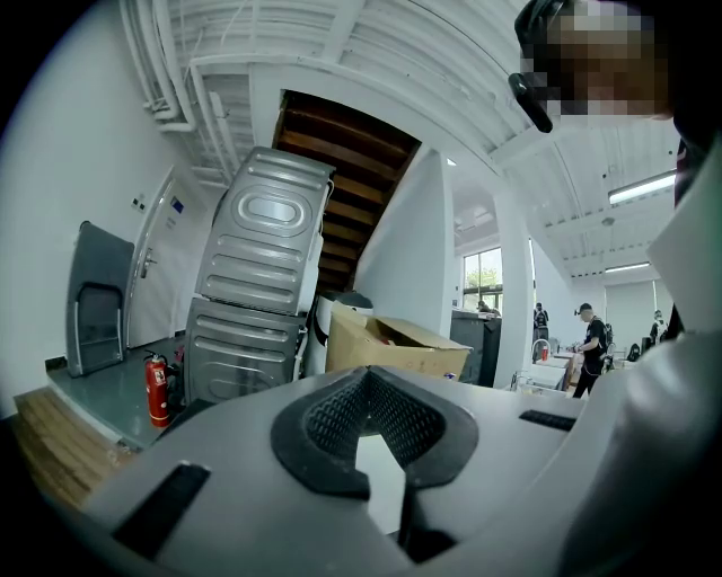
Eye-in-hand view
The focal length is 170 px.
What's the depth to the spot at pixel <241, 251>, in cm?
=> It's roughly 64.5 cm from the lens.
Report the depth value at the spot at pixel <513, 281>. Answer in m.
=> 1.222 m from the camera.
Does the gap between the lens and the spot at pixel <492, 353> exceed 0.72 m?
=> Yes.
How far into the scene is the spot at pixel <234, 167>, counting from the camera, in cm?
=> 148.5 cm, roughly.
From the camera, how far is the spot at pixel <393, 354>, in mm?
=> 566 mm or so.
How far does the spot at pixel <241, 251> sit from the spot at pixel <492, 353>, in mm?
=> It's about 2057 mm.
